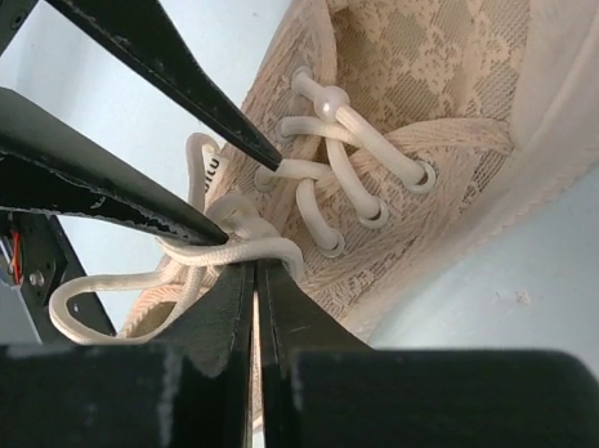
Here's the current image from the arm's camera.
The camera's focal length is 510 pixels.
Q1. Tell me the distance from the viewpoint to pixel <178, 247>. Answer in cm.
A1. approx. 14.1 centimetres

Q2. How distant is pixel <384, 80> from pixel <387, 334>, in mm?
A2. approx. 105 millimetres

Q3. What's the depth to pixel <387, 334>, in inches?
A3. approx. 8.2 inches

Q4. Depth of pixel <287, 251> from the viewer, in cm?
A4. approx. 13.3 centimetres

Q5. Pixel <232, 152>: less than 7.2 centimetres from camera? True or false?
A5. false

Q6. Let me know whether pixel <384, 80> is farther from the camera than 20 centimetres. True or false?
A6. false

